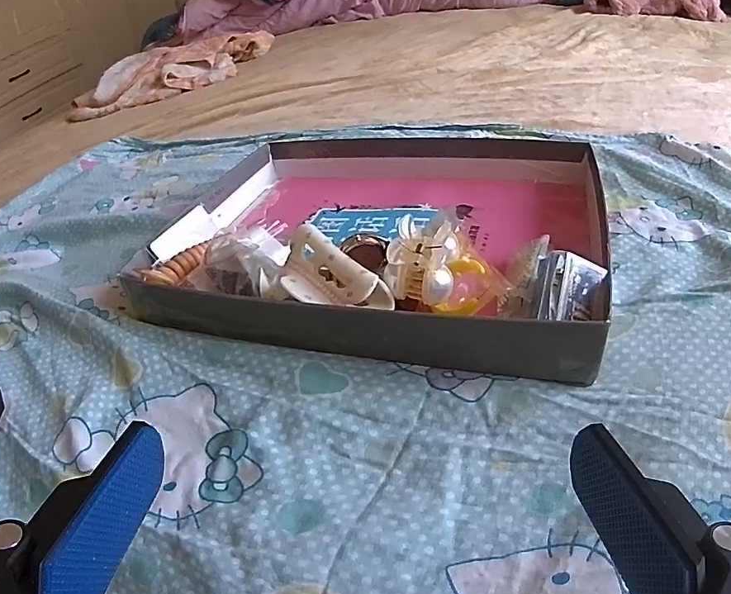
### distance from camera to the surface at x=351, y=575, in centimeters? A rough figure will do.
Approximately 18 cm.

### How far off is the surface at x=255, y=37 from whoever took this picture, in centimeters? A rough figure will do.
It's roughly 116 cm from the lens.

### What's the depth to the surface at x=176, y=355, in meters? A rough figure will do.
Roughly 0.30 m.

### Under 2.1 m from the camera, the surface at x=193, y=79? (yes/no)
Yes.

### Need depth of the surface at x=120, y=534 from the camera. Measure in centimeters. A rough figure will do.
The camera is 9 cm from the surface at x=120, y=534.

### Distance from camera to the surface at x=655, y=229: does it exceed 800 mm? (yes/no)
No.

